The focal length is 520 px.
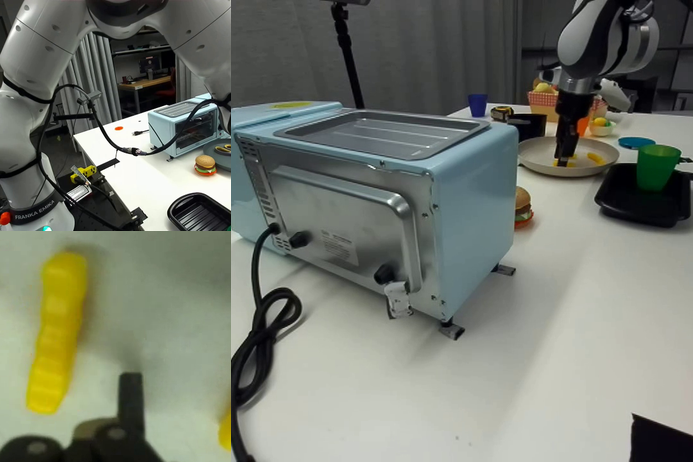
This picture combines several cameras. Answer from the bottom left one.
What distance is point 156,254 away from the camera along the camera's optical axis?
0.507ft

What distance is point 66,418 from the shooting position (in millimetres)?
184

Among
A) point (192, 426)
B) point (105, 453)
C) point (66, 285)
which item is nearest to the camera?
point (105, 453)

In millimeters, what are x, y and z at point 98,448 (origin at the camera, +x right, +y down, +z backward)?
(-4, 23, -120)

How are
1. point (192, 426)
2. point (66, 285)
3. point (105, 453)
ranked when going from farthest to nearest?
point (192, 426) > point (66, 285) > point (105, 453)

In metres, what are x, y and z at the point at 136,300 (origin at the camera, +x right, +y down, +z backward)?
(0.007, -0.014, -0.162)

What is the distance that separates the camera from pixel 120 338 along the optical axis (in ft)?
0.551

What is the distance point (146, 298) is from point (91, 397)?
0.041 meters

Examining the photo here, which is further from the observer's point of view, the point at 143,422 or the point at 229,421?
the point at 229,421

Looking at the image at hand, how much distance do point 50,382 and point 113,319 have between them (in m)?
0.029

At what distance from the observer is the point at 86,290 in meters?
0.162

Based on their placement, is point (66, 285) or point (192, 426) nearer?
point (66, 285)

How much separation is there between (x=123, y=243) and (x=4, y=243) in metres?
0.037

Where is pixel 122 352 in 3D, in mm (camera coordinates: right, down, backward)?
(2, 2, -170)

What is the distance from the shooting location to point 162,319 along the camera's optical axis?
0.163m

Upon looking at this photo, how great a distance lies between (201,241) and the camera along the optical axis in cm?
15.1

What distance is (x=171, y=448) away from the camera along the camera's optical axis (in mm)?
183

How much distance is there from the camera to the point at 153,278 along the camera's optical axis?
0.158 metres

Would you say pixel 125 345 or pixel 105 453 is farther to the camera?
pixel 125 345

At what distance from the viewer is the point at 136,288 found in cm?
16.0

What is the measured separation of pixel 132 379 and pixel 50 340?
2.8 centimetres

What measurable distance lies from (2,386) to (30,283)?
4.0 centimetres

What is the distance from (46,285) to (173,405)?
0.059m
